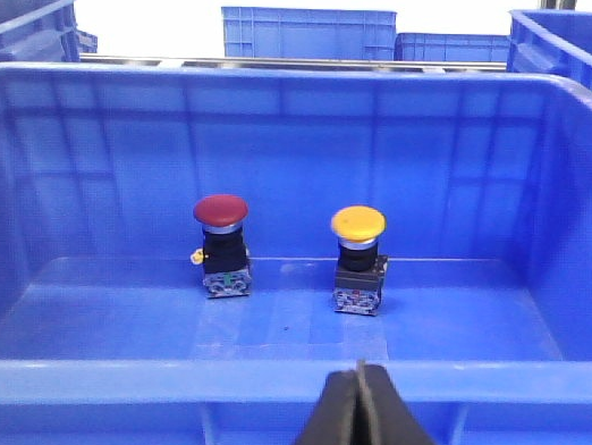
(1) Where along the depth axis is the red-capped button at (218, 210), counting from the camera (centimetres)?
Solution: ~40.4 centimetres
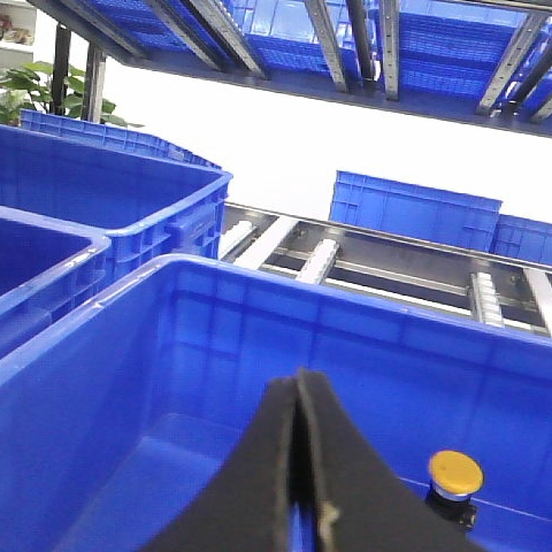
(2) Where along the depth axis is the yellow button, counting from the camera (centimetres)?
Solution: ~40.8 centimetres
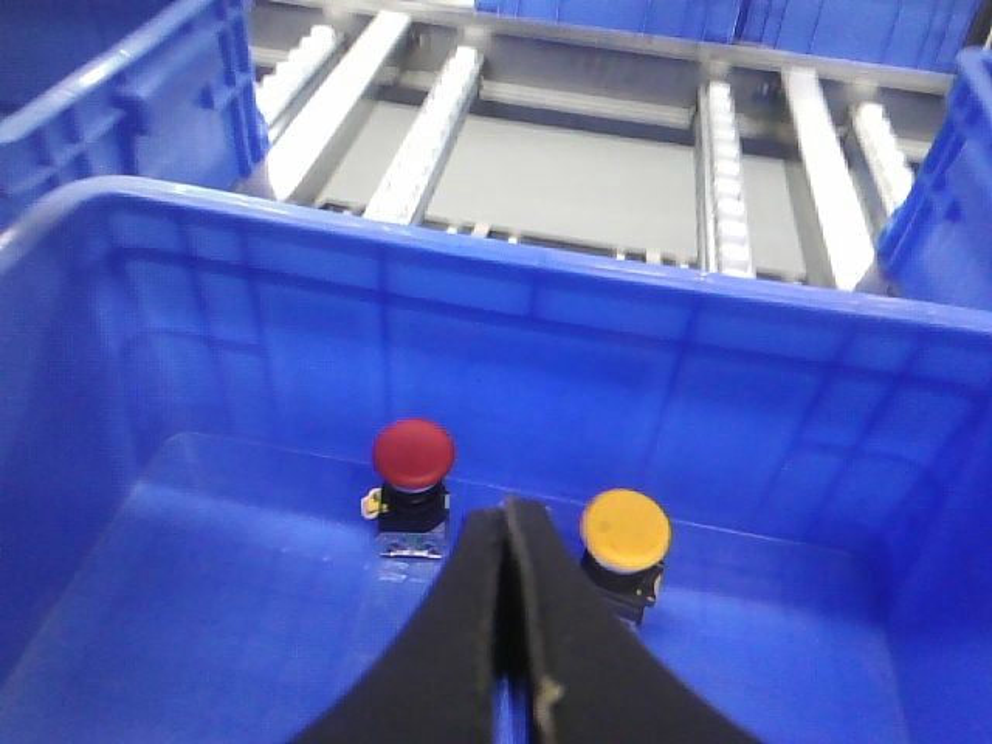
(3) Where along the depth axis is the blue supply crate at (152, 101), counting from the camera (centimetres)?
Solution: ~46.4 centimetres
